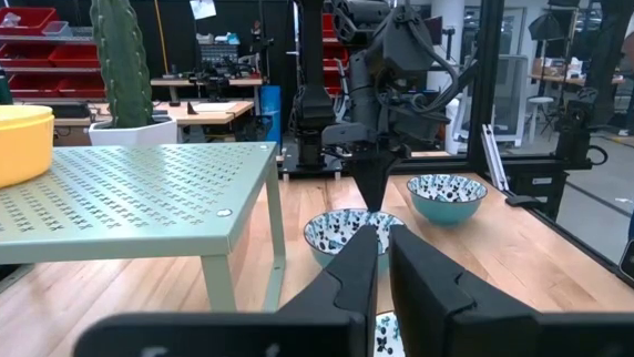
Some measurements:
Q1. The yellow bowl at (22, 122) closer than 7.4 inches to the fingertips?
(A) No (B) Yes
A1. (A)

